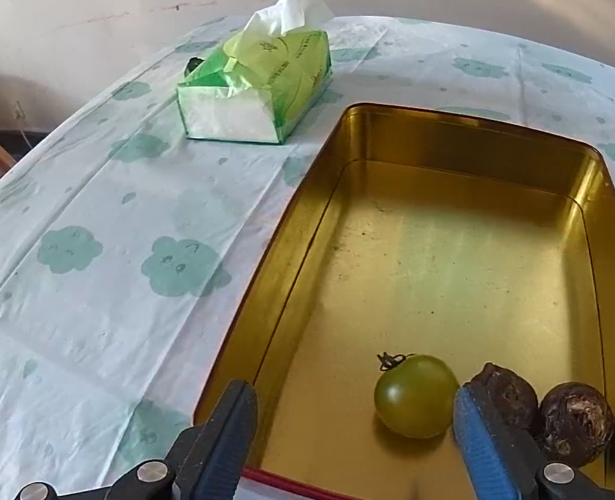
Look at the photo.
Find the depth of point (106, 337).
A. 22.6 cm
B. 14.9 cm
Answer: A
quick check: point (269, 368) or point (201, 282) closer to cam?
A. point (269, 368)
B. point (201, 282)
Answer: A
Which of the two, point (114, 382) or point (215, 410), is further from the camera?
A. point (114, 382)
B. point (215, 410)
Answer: A
